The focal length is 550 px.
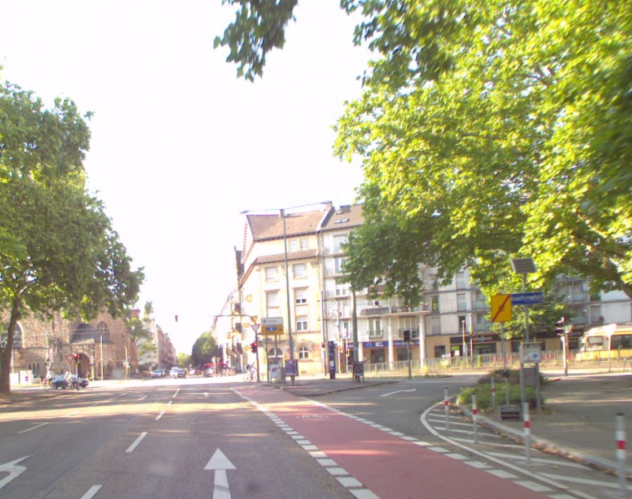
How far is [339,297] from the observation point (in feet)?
241

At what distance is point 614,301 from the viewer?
7139cm

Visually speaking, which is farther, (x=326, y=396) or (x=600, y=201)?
(x=326, y=396)

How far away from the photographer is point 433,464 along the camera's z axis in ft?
26.0

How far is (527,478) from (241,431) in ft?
21.1

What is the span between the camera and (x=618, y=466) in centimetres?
778

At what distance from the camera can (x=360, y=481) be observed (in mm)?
6819

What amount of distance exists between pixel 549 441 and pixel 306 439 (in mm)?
4130

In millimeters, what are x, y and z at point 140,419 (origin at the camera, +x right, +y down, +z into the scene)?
(-5072, 4759, 14750)

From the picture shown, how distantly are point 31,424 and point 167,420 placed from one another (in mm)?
4590

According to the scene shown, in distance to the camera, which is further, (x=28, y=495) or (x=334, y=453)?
(x=334, y=453)

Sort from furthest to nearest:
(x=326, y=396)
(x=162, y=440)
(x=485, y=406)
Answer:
(x=326, y=396), (x=485, y=406), (x=162, y=440)

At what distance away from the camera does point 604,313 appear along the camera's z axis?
71.5 meters

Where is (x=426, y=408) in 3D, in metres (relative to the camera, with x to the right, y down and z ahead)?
(3.28, 4.74, 16.87)

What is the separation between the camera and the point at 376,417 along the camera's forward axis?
14.4 meters

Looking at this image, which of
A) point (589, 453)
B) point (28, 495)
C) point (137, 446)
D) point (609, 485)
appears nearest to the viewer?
point (28, 495)

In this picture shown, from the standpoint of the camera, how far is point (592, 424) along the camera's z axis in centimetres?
1180

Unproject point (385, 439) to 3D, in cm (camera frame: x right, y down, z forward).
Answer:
(133, 358, 1045)

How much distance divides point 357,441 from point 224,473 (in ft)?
12.7

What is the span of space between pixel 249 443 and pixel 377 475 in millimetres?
3432

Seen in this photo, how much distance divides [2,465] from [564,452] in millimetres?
8872

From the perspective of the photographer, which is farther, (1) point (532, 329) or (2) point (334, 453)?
(1) point (532, 329)

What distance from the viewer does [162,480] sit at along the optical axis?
651 cm
